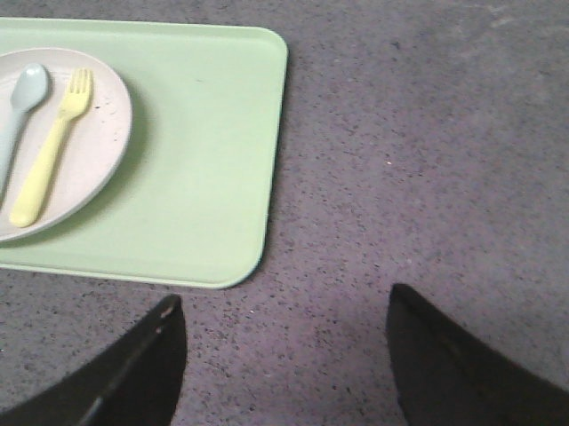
[request] I'm teleoperating. How do I nudge the gripper in its own frame to get to the spoon, in mm? Just the number. Count right and up and forward as positive.
[reply] -234, 30, 318
[request] the plate located at (93, 150) less than 200 mm from the end effector fingertips
Return a boolean.
[reply] false
[request] Estimate how much forward motion is left before the fingertips draw even with the stubby yellow plastic fork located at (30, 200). Use mm. Just the number.
[reply] 230
[request] Relative to where the hand is now, is the stubby yellow plastic fork left or right?
[reply] left
[request] What lateral correction lines the TCP up with the tray located at (179, 216), in mm? Just the number. Count right as positive.
[reply] -86
